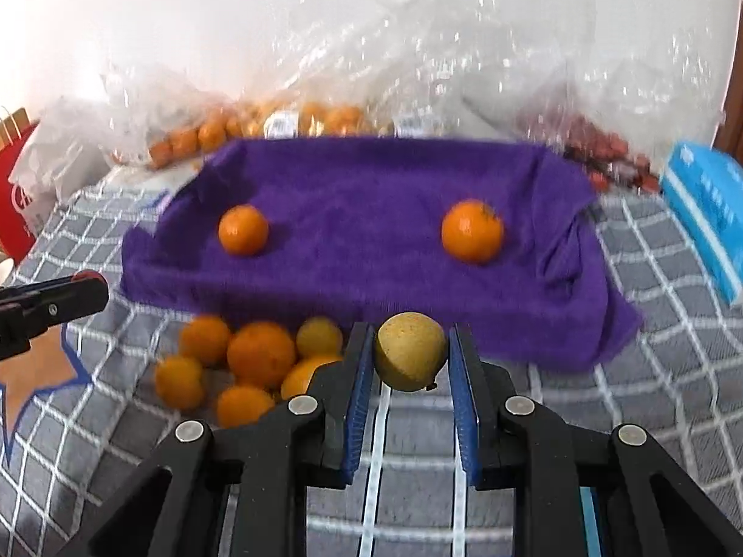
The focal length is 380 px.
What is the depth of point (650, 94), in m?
0.359
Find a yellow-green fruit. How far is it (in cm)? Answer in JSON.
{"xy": [410, 350], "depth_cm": 10.4}
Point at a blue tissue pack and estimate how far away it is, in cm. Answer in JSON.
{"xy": [729, 221], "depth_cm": 21.8}
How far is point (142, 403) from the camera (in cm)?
17.8
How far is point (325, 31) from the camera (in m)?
0.381
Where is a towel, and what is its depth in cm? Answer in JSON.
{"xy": [355, 202], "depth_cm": 33.2}
